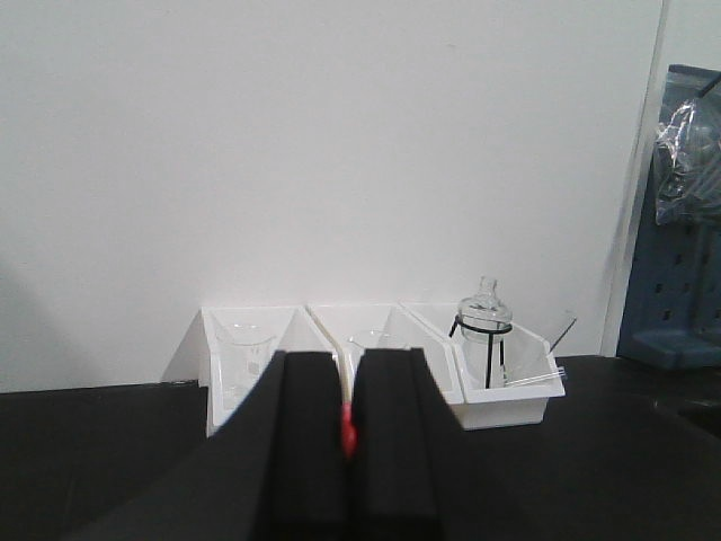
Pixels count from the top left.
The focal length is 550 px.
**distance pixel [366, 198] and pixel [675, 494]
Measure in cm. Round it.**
~55 cm

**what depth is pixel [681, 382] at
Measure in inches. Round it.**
~39 in

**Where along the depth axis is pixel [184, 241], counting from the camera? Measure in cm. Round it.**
~80 cm

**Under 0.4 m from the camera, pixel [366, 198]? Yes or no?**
no

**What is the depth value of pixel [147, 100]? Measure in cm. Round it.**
~74 cm

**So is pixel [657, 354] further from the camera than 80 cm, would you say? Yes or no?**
yes

